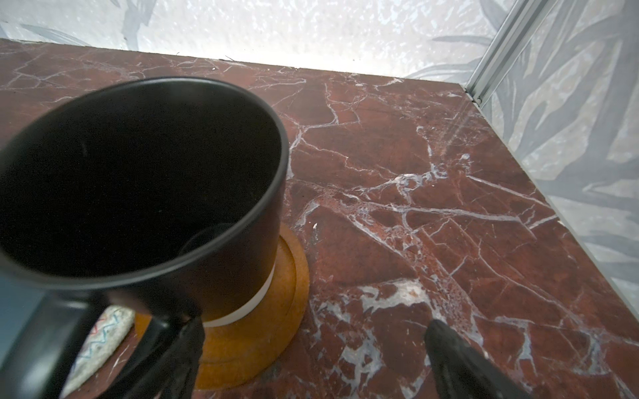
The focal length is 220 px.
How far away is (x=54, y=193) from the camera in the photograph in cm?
7.9

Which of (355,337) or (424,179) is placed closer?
(355,337)

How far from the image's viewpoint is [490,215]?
0.218 m

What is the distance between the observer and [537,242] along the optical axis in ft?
0.673

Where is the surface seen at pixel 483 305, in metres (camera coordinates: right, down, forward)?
(0.128, 0.073, 0.167)

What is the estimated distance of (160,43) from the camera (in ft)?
1.237

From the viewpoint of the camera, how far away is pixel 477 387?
0.065m

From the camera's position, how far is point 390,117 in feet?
0.989

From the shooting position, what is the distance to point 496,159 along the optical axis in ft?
0.887

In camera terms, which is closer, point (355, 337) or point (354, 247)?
point (355, 337)

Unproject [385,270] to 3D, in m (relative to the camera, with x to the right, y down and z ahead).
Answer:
(0.058, 0.051, 0.175)

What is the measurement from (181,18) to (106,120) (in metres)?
0.374

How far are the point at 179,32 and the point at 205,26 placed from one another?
47mm

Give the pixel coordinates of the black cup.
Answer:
(138,173)

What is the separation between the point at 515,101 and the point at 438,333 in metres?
0.439

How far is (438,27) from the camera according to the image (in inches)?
14.21

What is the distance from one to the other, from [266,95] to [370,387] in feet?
1.013

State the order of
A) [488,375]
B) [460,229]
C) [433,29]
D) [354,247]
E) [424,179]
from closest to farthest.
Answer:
[488,375]
[354,247]
[460,229]
[424,179]
[433,29]
